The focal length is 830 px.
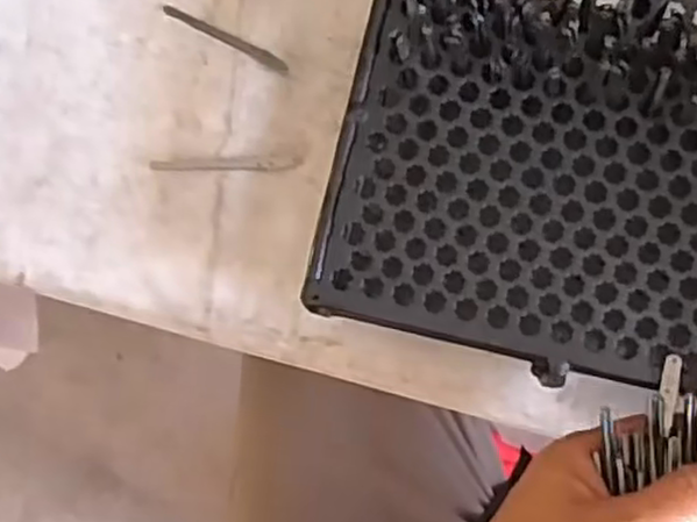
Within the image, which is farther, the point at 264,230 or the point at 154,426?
the point at 154,426

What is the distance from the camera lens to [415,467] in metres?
0.450

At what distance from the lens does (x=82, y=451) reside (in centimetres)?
104.6

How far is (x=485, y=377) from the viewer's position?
0.359 metres

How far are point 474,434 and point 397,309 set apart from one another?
19.3cm

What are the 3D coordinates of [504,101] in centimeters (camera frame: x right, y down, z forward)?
(5.8, -5.9, 30.8)

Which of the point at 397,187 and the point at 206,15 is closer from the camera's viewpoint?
the point at 397,187

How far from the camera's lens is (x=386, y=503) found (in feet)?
1.448

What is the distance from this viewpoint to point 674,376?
0.277 metres

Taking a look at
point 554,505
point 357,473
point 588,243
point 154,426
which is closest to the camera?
point 554,505

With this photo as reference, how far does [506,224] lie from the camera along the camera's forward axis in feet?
0.984

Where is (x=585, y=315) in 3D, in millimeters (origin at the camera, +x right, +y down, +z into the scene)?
(85, 19, 290)

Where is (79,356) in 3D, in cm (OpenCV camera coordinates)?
(-33.0, 11.9, 105.6)

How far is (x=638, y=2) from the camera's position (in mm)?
301

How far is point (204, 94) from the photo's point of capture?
1.298 feet

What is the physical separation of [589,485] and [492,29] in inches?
6.62

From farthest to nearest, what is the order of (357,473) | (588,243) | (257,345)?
(357,473), (257,345), (588,243)

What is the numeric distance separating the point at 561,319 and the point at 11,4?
1.003ft

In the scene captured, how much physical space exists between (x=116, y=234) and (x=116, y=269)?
0.053 feet

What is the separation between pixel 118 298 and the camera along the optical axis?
391 mm

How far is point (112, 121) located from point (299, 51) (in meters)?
0.095

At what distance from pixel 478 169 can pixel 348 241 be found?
0.055 m

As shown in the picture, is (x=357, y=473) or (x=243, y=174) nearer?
(x=243, y=174)
